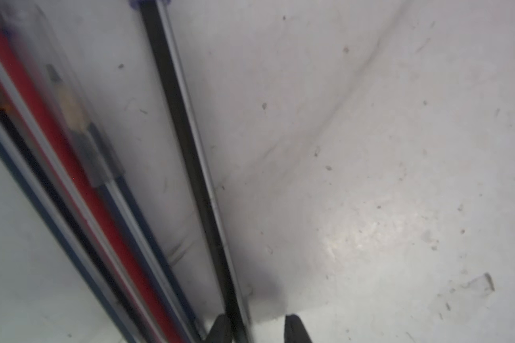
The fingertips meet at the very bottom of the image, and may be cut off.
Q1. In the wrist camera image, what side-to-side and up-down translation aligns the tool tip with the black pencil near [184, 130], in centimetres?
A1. Left 2.4 cm, then up 6.4 cm

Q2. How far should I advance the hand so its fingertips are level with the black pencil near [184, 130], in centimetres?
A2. ~1.5 cm

